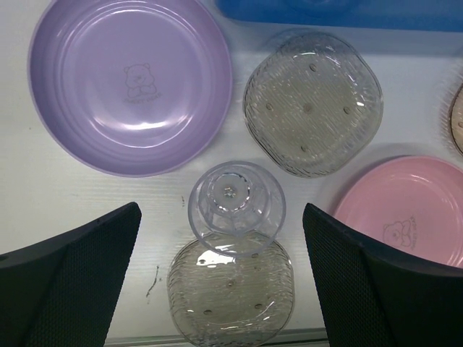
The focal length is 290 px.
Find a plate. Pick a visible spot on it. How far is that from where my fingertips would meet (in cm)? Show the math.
Where the fingertips would meet: at (219, 208), depth ≈ 14.9 cm
Plate: at (131, 79), depth ≈ 30.1 cm
Ahead = object depth - fingertip depth = 30.1 - 14.9 = 15.2 cm
Right of the fingertips ≈ -10.0 cm
Down from the fingertips ≈ -12.0 cm
Straight-line distance = sqrt(ahead^2 + right^2 + down^2) = sqrt(15.2^2 + (-10.0)^2 + (-12.0)^2) = 21.8 cm
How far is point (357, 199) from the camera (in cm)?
33.3
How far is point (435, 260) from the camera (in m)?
0.35
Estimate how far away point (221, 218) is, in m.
0.33
